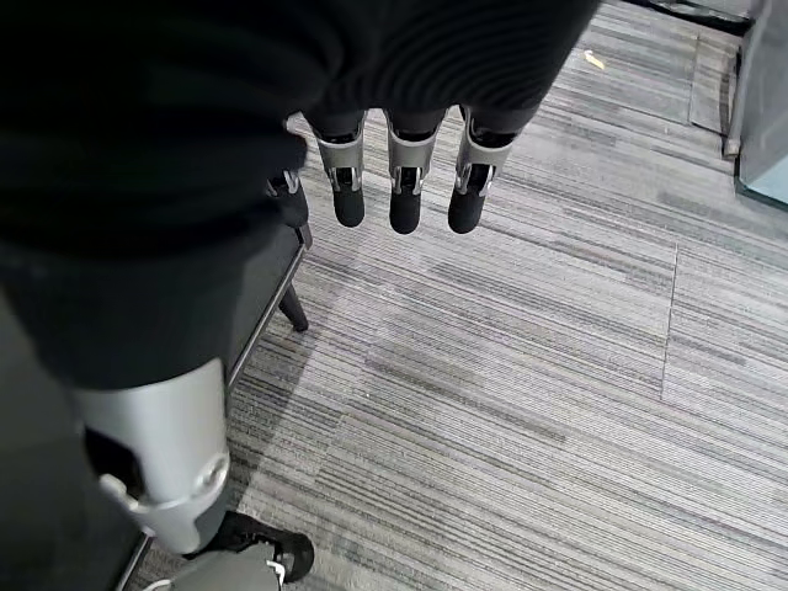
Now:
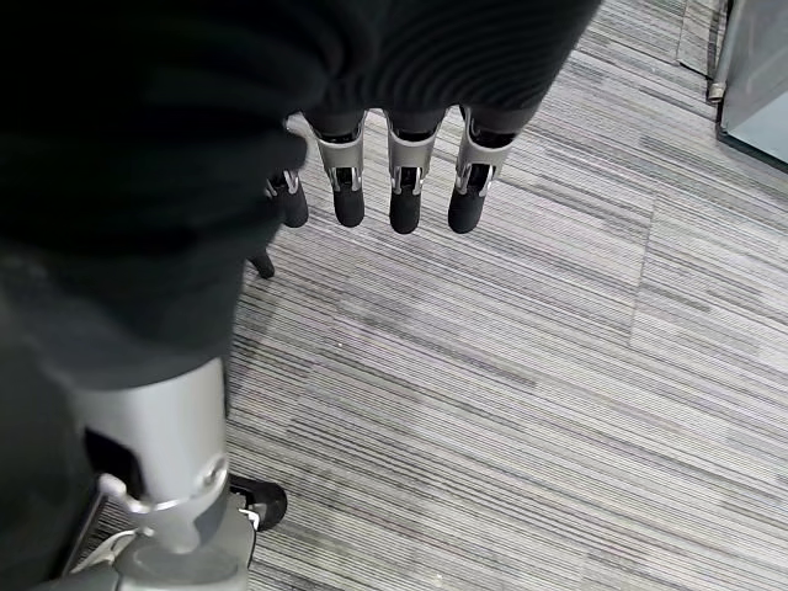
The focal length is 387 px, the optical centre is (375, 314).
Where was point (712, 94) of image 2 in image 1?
[727, 150]
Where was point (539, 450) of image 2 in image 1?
[572, 509]
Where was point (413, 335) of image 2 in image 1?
[438, 386]
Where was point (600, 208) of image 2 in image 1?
[621, 262]
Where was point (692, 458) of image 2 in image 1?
[737, 521]
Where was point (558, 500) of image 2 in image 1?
[593, 564]
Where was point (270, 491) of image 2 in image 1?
[297, 542]
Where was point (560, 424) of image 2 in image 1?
[593, 481]
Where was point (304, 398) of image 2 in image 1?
[333, 448]
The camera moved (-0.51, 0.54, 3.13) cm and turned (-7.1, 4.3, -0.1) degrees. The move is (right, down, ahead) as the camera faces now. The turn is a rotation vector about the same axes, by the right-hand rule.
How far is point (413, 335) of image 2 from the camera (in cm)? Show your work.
In image 1: (438, 386)
Lens distortion: small
With the camera's turn undone = (438, 386) rotated by (7.1, -4.3, 0.1) degrees = (408, 337)
Shift in x = 408 - 413 = -5 px, too small to triangulate
Depth by eye: about 60.4 cm
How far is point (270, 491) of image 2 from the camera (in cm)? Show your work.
In image 1: (297, 542)
Lens distortion: small
With the camera's turn undone = (297, 542) rotated by (7.1, -4.3, 0.1) degrees = (272, 485)
Shift in y = 485 - 491 = -6 px, too small to triangulate
Depth by eye: about 51.0 cm
